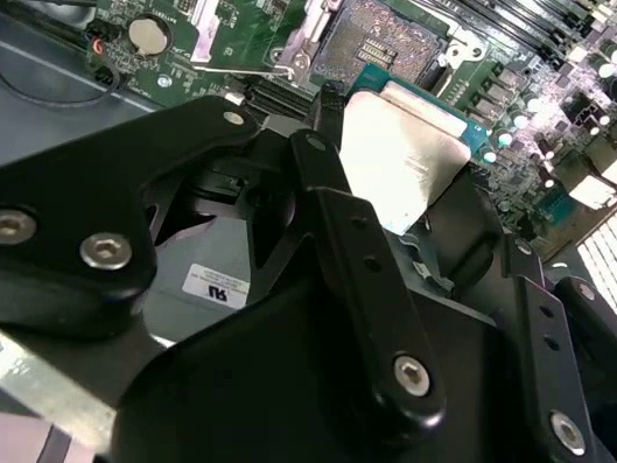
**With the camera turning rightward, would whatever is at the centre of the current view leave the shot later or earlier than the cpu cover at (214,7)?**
later

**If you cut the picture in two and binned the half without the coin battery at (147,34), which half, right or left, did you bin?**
right

